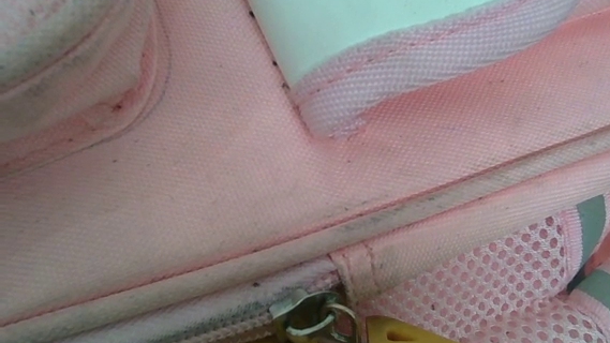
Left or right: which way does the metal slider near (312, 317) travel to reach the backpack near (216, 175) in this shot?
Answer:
Left.
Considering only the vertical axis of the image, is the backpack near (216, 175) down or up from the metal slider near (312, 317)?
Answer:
Up.
